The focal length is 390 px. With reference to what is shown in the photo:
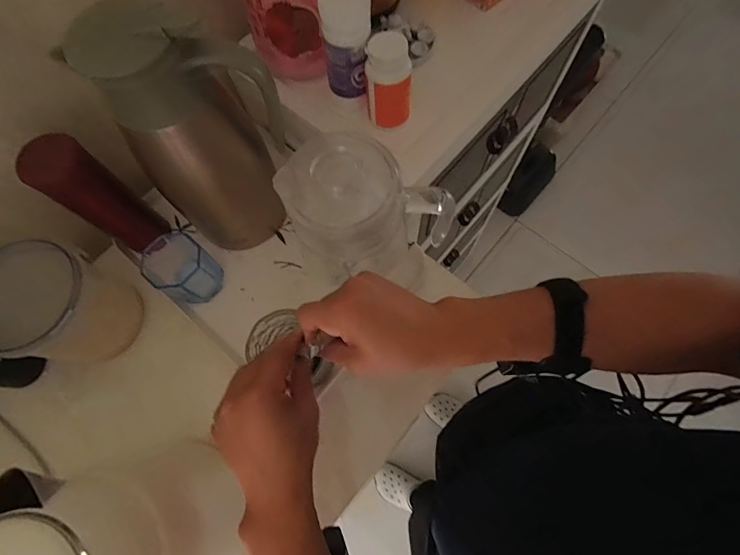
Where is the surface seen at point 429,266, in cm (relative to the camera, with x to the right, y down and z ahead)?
(7.8, -1.4, 50.4)

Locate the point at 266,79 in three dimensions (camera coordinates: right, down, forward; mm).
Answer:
(-93, -179, 349)

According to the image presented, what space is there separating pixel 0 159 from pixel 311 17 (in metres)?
0.362

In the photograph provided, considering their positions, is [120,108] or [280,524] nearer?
[280,524]

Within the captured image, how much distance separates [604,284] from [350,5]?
34.6cm

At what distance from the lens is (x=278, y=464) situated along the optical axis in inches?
11.35

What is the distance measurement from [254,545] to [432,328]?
20.8cm

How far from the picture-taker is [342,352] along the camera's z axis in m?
0.328

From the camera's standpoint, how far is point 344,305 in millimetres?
299

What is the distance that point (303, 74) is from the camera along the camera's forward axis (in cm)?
48.6

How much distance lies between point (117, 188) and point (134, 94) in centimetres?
17.4

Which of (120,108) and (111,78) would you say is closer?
(111,78)

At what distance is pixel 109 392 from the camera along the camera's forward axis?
496 millimetres

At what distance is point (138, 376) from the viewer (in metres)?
0.502

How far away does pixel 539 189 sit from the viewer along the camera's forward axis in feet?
5.948

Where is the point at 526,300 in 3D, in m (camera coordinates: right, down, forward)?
(0.126, 0.019, 0.311)

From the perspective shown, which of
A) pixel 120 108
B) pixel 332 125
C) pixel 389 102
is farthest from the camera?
pixel 332 125

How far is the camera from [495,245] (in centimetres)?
169.8

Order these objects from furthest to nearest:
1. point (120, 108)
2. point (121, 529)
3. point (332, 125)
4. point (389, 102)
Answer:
point (332, 125), point (389, 102), point (120, 108), point (121, 529)

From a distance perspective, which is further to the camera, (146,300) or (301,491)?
(146,300)

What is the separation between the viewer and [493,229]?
5.468 feet

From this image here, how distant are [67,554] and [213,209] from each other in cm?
33.7

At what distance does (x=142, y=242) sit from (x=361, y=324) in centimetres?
38.9
